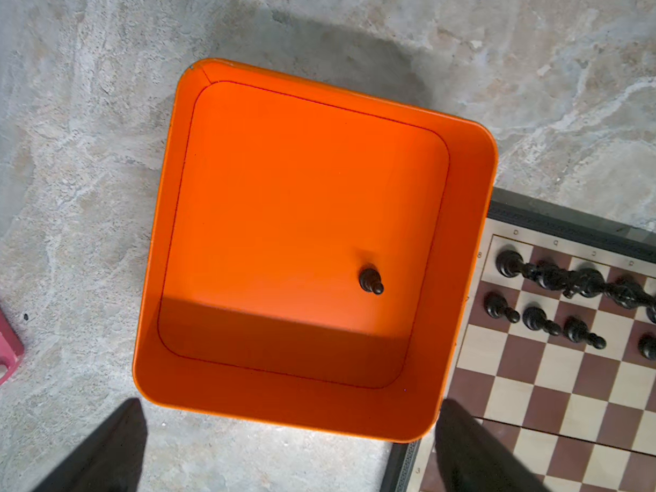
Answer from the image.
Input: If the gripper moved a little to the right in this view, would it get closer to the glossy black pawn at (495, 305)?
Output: yes
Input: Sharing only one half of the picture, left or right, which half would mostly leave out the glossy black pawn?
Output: left
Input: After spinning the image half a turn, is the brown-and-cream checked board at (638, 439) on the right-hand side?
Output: no
